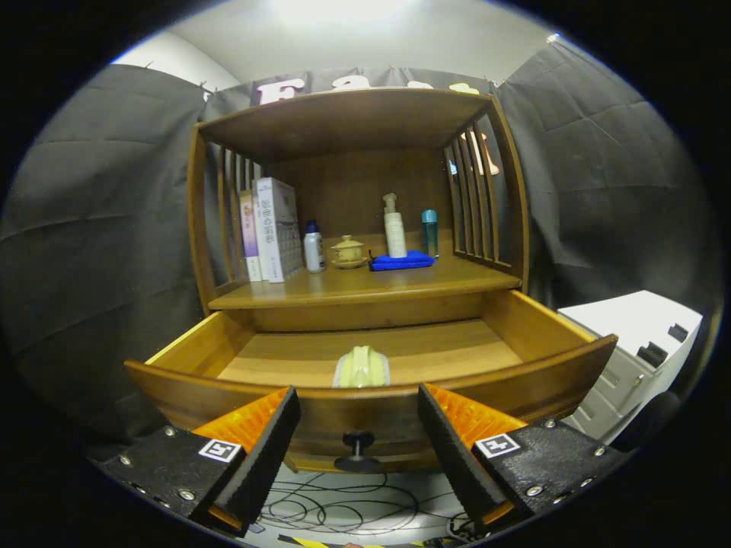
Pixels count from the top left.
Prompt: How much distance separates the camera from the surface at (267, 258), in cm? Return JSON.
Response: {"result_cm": 48.4}

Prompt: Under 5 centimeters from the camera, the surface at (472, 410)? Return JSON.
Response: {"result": false}

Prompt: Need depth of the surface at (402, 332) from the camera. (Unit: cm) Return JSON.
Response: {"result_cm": 45.5}

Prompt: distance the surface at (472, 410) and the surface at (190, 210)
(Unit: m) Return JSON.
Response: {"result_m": 0.454}

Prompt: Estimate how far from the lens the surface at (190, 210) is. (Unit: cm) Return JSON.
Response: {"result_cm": 32.5}

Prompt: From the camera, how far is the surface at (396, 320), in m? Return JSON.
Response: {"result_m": 0.466}

